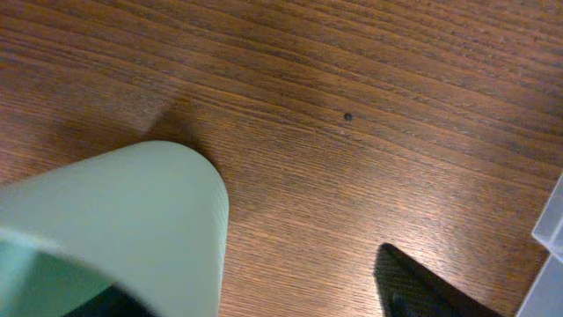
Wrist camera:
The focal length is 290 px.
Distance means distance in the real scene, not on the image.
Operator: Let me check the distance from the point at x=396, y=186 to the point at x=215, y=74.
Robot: 9.7 centimetres.
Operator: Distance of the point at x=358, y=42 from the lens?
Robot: 11.8 centimetres.
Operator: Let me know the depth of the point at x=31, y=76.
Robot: 12.7 centimetres.
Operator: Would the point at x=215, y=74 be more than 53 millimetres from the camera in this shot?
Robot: Yes.
